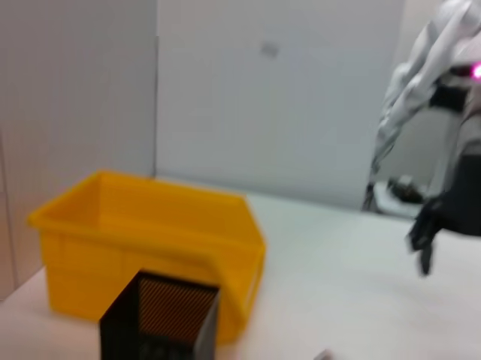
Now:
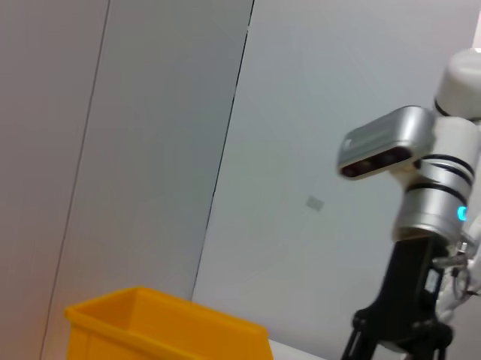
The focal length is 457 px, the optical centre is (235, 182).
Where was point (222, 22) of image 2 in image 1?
out of view
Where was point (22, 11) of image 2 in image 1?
out of view
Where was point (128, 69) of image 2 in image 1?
out of view
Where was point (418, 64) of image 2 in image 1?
out of view
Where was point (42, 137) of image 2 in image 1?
out of view
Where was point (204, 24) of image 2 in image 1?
out of view
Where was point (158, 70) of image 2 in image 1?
out of view
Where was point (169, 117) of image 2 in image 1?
out of view
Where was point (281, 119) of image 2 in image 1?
out of view
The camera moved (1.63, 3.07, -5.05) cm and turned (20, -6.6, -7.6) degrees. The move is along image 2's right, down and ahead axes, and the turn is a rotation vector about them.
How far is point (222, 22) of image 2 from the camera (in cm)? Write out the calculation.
Match in image 1: out of view, so can't triangulate
Depth ≈ 77.7 cm
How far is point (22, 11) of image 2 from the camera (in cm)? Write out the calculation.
Match in image 1: out of view, so can't triangulate
Depth ≈ 41.1 cm
